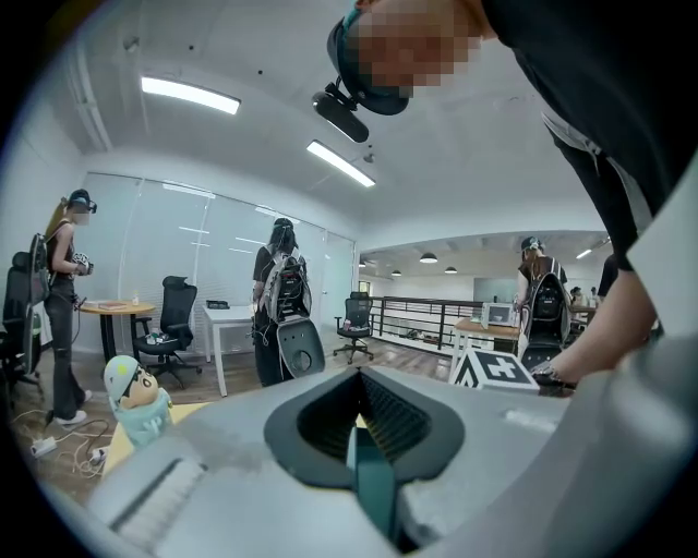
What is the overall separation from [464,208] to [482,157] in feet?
3.53

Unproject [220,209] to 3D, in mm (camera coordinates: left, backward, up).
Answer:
(1831, -1828, 1019)

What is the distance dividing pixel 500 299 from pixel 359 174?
5.71 meters

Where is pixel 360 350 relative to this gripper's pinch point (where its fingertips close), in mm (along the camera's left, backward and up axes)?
(-121, -2263, -977)

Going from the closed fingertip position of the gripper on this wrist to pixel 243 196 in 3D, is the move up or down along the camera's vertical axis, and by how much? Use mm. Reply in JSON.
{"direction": "up", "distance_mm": 1346}

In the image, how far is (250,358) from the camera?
194.9cm

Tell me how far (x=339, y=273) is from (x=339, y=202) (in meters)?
1.55

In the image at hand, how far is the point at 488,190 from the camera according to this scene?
6.633ft

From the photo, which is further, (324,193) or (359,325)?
(324,193)

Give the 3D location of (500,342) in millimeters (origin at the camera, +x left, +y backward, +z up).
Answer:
(-2574, -2185, -1052)

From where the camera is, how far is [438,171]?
259.7 centimetres

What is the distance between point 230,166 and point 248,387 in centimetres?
296.8

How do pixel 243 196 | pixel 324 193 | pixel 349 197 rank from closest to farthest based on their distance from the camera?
pixel 243 196 < pixel 324 193 < pixel 349 197

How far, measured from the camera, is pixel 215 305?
157.5cm

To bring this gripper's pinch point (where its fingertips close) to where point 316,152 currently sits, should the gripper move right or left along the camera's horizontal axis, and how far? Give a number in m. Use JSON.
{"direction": "left", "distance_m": 0.433}

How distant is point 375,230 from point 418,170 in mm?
1518

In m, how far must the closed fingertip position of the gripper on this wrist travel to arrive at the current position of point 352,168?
2.43

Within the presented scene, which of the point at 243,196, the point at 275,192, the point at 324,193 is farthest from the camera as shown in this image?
the point at 324,193

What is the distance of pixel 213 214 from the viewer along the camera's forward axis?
1759 mm

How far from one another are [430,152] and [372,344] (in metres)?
3.62

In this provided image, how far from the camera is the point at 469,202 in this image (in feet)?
7.38

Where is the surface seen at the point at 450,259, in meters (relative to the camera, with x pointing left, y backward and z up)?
(-3.044, -4.582, 0.694)

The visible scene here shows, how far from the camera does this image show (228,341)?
1911mm

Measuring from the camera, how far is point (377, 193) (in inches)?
135.88

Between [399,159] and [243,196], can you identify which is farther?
[399,159]

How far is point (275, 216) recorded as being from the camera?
2422 millimetres

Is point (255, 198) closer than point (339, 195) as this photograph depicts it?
Yes
